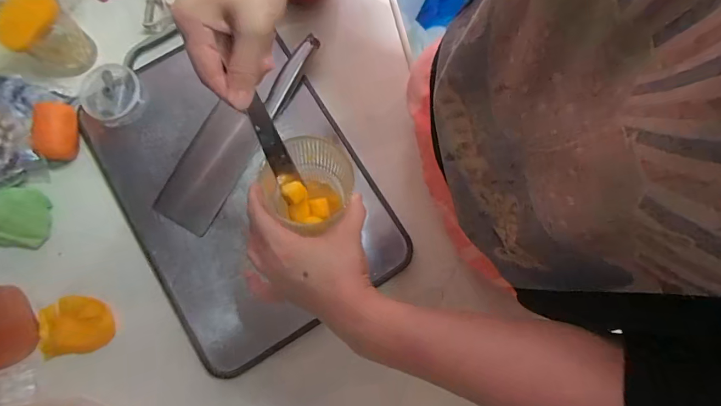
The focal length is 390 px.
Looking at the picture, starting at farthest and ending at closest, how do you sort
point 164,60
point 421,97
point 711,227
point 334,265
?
1. point 164,60
2. point 421,97
3. point 334,265
4. point 711,227

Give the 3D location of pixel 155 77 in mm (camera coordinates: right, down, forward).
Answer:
(-293, -179, 553)

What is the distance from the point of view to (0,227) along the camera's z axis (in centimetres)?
48.6

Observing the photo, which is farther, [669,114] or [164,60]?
[164,60]

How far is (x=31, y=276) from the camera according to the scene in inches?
20.37

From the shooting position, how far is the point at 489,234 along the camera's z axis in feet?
1.166

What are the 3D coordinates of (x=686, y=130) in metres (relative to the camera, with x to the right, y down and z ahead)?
(0.145, -0.032, 0.173)

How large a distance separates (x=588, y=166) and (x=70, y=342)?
1.939 ft

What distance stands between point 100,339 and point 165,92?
0.339m

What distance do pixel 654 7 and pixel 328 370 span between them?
48.6 centimetres

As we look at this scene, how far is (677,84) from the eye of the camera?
0.179m

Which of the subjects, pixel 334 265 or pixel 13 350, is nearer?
pixel 334 265

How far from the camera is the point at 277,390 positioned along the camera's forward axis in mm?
498

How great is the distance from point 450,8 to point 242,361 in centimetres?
144.9

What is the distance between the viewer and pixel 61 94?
1.767 ft

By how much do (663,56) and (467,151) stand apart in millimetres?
169

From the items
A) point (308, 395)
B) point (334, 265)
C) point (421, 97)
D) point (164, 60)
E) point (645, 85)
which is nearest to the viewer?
point (645, 85)

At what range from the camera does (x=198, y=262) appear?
49.8 cm

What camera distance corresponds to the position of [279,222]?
341 millimetres

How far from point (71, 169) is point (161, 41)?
0.733 ft

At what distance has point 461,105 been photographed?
1.108 feet

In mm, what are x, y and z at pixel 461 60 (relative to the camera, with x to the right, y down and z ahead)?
(81, -115, 312)

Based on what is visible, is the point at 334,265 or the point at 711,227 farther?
the point at 334,265
